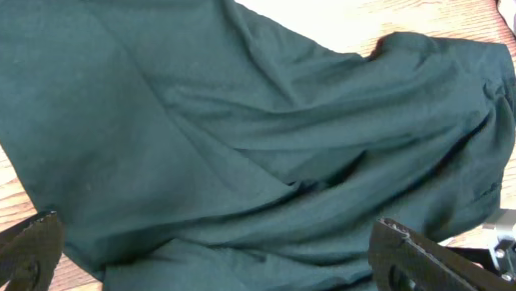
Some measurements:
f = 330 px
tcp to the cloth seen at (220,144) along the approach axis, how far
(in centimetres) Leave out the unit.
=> 21.6
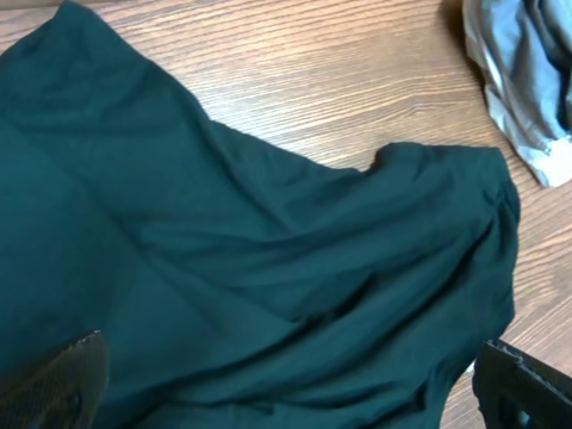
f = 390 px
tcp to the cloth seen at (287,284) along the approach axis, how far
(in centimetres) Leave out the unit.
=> 22.7
